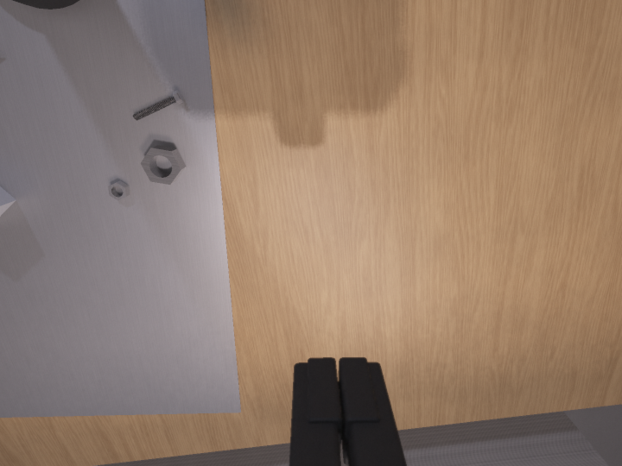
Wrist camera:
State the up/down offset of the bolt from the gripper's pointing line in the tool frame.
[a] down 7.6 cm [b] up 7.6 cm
b
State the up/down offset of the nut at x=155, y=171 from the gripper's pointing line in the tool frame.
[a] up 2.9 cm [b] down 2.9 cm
a
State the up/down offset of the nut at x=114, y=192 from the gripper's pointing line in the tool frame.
up 1.1 cm
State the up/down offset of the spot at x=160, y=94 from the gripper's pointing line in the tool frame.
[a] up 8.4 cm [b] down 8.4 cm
a
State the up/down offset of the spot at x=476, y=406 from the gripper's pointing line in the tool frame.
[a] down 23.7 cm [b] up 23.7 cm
a
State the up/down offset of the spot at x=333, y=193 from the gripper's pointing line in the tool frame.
up 0.7 cm
